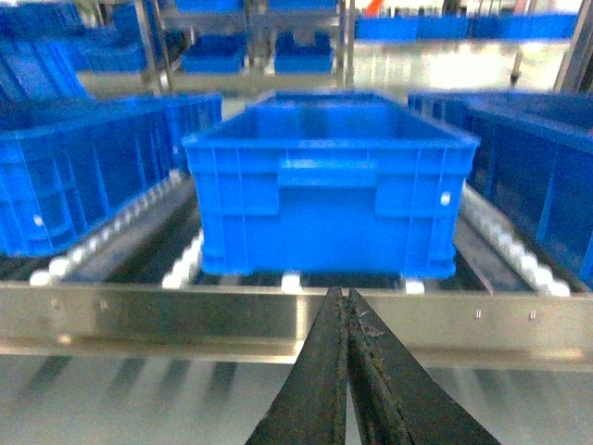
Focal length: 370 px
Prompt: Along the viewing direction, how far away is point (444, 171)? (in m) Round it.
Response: 0.38 meters from the camera.

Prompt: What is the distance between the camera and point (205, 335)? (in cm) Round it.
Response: 41 centimeters or so.

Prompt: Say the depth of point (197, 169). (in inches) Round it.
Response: Maybe 16 inches.

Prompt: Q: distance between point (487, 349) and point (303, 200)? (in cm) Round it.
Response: Roughly 26 centimeters in a straight line.

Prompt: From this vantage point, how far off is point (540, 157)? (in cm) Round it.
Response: Somewhere near 51 centimeters.

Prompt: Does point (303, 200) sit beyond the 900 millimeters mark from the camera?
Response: no

